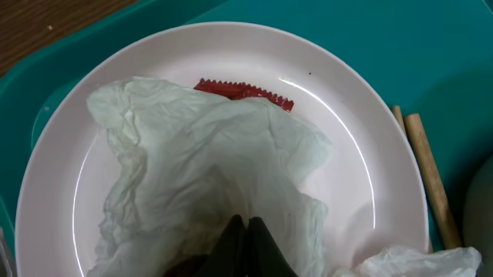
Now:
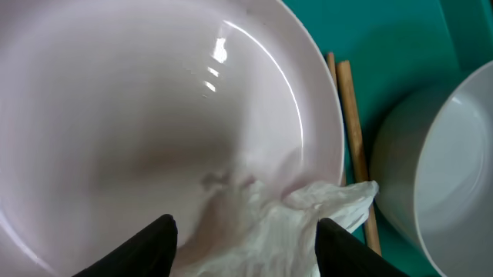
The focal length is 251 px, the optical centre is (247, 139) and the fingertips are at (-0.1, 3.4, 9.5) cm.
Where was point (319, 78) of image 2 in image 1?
[384, 127]
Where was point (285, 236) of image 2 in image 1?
out of view
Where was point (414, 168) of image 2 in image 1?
out of view
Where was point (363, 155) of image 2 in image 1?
[451, 218]
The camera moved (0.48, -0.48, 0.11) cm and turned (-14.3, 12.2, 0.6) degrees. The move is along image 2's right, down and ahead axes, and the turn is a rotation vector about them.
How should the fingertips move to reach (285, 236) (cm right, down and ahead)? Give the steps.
Match in image 1: out of view, so can't triangulate
Depth ≈ 12.5 cm
Right of the camera = (x - centre x) * depth / focal length = (285 - 247) * 12.5 / 251 = 1.9 cm
Down from the camera = (y - centre y) * depth / focal length = (236 - 139) * 12.5 / 251 = 4.8 cm
From the fingertips = (right, down, depth) - fingertips = (1.9, 4.8, 12.5) - (-0.1, 3.4, 9.5) = (2.0, 1.4, 3.0) cm
Is that point where the fingertips would close? no
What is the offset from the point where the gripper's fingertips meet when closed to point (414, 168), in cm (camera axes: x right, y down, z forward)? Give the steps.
Match in image 1: out of view, so can't triangulate
Depth ≈ 11.0 cm
Right of the camera = (x - centre x) * depth / focal length = (414 - 247) * 11.0 / 251 = 7.3 cm
Down from the camera = (y - centre y) * depth / focal length = (168 - 139) * 11.0 / 251 = 1.3 cm
From the fingertips = (right, down, depth) - fingertips = (7.3, 1.3, 11.0) - (-0.1, 3.4, 9.5) = (7.4, -2.1, 1.5) cm
Is that point where the fingertips would close? no
